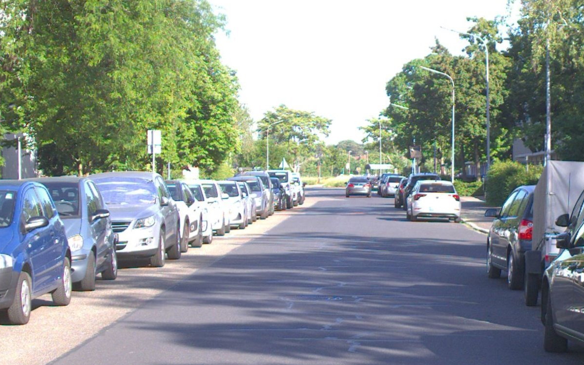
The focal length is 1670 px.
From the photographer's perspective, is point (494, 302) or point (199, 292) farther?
point (199, 292)

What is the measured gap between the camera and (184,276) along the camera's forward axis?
25193 millimetres

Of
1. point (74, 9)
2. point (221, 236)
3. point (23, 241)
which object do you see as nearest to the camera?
point (23, 241)

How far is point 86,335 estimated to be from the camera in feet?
53.4

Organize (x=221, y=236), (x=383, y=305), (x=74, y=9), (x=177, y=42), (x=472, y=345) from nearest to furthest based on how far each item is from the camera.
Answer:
(x=472, y=345) < (x=383, y=305) < (x=221, y=236) < (x=177, y=42) < (x=74, y=9)

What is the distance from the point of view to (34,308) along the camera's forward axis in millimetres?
17841

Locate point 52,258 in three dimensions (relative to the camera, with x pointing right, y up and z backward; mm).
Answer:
(-2652, -833, -18576)

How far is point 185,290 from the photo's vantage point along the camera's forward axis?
22.0 m

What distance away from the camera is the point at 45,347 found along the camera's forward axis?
15.4 metres

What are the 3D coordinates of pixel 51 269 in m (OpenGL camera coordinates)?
(-2.65, -0.96, -18.51)

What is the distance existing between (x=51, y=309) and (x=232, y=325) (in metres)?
3.69

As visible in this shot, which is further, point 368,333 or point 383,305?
point 383,305

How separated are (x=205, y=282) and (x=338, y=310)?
534 cm

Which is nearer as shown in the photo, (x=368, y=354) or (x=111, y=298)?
(x=368, y=354)

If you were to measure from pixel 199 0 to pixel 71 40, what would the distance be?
774 cm

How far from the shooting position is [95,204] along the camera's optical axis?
77.4 feet

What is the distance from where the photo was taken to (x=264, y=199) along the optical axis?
56.1 m

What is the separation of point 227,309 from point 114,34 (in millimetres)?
37502

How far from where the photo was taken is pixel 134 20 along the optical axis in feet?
177

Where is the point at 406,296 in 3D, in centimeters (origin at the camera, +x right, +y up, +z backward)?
(142, -141, -2076)

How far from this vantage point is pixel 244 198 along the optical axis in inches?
1865

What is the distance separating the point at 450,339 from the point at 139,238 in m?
12.7

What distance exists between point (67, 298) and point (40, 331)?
15.2 ft
